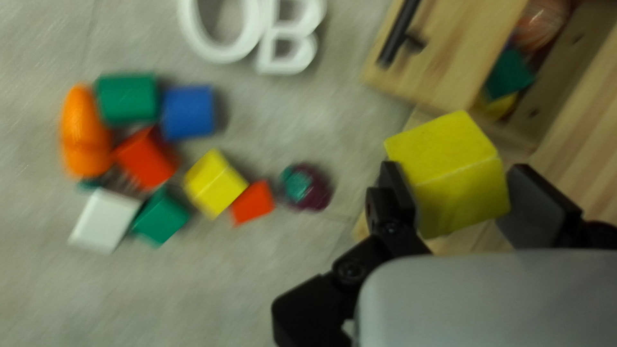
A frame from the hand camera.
In reality, the blue block at (x=187, y=118) is 1.6 inches wide.
Of the green block at (x=127, y=94) and the yellow block at (x=444, y=152), the one farther from the camera is the green block.
